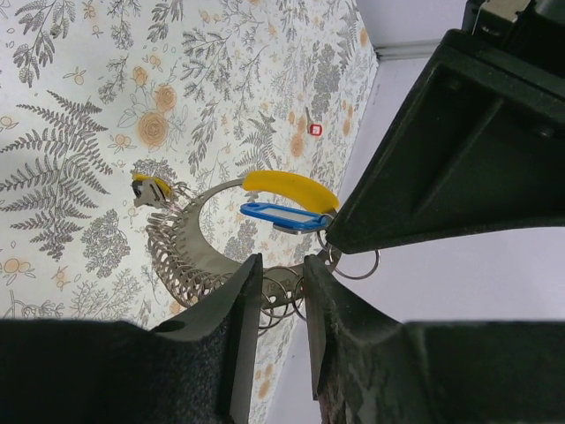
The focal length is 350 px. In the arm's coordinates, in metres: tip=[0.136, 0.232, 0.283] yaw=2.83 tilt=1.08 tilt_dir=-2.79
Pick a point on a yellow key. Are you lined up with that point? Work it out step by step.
Yellow key: pixel (303, 190)
Going straight down, the gripper lands at: (25, 184)
Offset right in the image ~ 0.050 m
Offset up in the image ~ 0.018 m
Image right, in the arm's axes = (cos(yaw), sin(yaw)) = (cos(2.83), sin(2.83)) = (-0.952, 0.307)
Image up, in the arm's axes = (-sin(yaw), cos(yaw)) = (-0.307, -0.952)
Move = offset right * image right + offset up * image up = 0.050 * (-0.952, 0.307) + 0.018 * (-0.307, -0.952) = (-0.053, -0.002) m
Target = tip + move = (0.136, 0.232) + (-0.053, -0.002) = (0.083, 0.230) m
Distance to move = sqrt((-0.053)**2 + (-0.002)**2) = 0.053 m
Lined up (within 0.02 m)? 0.053 >= 0.02, so no
